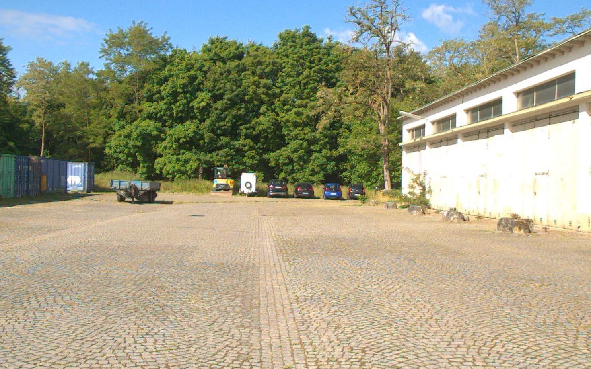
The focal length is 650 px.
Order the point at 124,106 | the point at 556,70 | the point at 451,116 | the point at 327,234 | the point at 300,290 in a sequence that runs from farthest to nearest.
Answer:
the point at 124,106 > the point at 451,116 > the point at 556,70 > the point at 327,234 > the point at 300,290

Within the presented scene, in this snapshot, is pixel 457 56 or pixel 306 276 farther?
pixel 457 56

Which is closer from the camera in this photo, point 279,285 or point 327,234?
point 279,285

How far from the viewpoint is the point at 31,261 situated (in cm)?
1165

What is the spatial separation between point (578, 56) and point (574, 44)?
0.46 meters

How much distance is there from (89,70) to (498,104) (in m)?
58.8

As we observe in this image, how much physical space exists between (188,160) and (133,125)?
7.05 m

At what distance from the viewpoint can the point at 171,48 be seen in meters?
77.6

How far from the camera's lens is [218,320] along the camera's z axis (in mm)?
7276

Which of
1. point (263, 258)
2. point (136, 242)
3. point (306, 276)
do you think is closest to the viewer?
point (306, 276)

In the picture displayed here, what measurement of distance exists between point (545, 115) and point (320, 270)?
14.5m

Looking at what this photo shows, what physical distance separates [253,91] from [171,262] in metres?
62.0

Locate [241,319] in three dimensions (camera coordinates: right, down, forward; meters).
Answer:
(-0.61, 1.47, 7.38)

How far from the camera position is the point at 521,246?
15526 millimetres

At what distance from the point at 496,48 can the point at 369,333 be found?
4595 centimetres

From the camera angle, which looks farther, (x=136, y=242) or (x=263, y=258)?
(x=136, y=242)

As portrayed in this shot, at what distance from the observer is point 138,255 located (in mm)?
12832

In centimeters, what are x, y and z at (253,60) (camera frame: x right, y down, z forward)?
(-487, -1372, 7510)

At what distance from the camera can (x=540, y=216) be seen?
23.0 meters

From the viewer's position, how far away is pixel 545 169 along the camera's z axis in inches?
893

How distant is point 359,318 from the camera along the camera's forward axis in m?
7.42

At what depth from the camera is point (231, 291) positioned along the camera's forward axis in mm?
9162

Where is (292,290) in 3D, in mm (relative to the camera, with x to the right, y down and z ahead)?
(-49, 1464, 9386)
